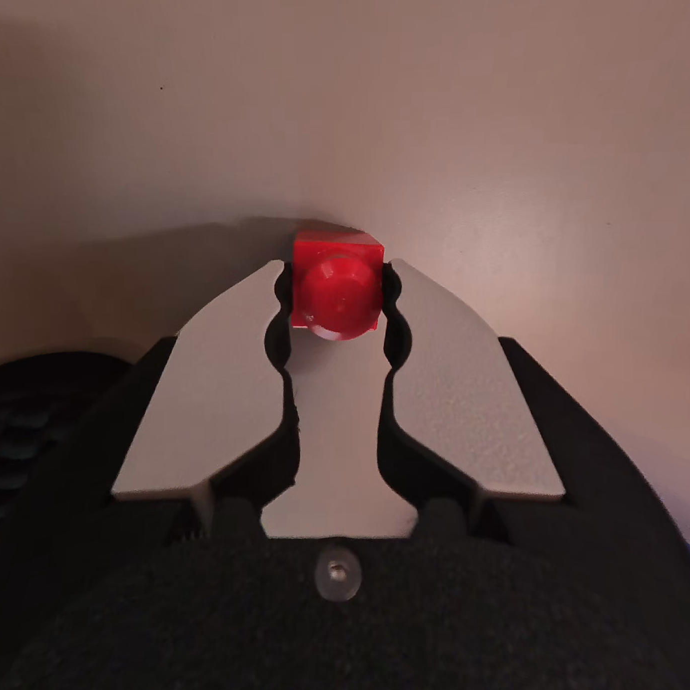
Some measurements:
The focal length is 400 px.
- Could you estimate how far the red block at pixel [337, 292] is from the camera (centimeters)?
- 11.9 centimeters.
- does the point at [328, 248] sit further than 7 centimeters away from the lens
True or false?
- True.
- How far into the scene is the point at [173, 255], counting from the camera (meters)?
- 0.167 meters.
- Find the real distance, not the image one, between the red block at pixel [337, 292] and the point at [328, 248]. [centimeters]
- 2.1 centimeters.
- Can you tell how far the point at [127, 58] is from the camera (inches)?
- 5.4 inches.
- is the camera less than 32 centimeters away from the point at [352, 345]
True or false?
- True.
